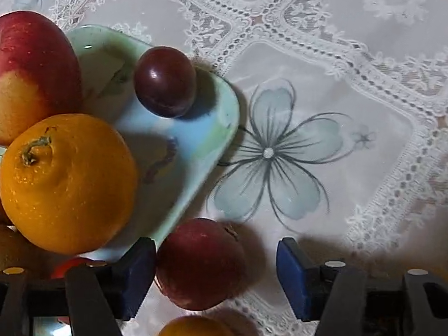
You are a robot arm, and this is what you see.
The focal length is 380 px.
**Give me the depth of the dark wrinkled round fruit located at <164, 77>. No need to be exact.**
7 inches

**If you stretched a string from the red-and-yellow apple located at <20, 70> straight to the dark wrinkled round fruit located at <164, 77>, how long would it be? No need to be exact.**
3 inches

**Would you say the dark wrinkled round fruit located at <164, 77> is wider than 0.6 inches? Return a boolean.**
true

